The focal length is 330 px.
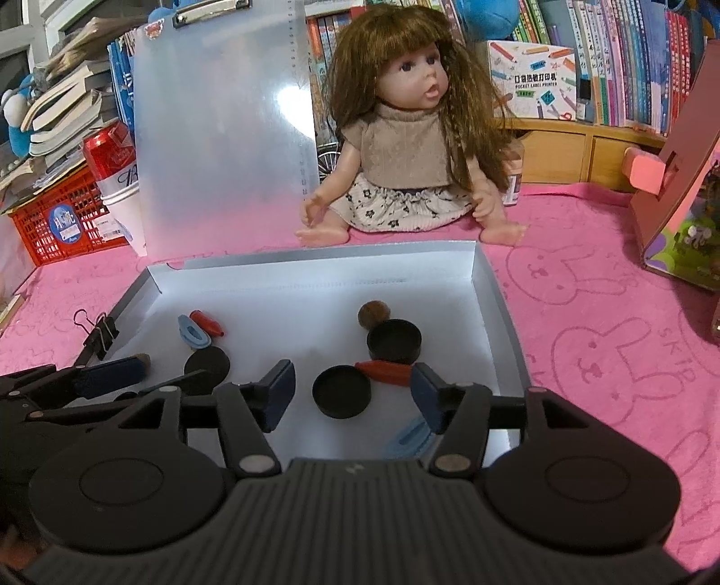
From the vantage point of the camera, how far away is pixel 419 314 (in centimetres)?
23.2

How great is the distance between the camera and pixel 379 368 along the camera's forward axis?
0.191m

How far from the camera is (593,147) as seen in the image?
32.1 cm

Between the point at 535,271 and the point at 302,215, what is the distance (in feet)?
0.720

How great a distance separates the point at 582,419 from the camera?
0.208 ft

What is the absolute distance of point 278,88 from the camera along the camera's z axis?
1.023 feet

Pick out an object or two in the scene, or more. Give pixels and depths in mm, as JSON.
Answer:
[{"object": "brown nut", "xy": [374, 313], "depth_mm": 221}, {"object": "shallow white cardboard box", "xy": [495, 288], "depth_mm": 199}]

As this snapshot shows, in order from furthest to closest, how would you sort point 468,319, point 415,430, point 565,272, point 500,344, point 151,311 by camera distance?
point 151,311 → point 565,272 → point 468,319 → point 500,344 → point 415,430

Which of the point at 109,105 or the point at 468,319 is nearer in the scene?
the point at 468,319

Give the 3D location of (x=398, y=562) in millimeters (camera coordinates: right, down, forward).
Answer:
(6, 38, 34)

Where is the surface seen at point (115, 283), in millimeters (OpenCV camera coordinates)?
(-302, -4, 342)

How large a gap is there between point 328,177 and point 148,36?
1.041ft

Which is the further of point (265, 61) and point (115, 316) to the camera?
point (265, 61)

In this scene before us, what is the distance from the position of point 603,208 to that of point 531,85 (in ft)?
0.564

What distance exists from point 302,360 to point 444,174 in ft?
0.703

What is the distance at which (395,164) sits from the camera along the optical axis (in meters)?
0.310

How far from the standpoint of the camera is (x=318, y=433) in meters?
0.172

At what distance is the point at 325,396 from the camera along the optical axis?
7.35 inches
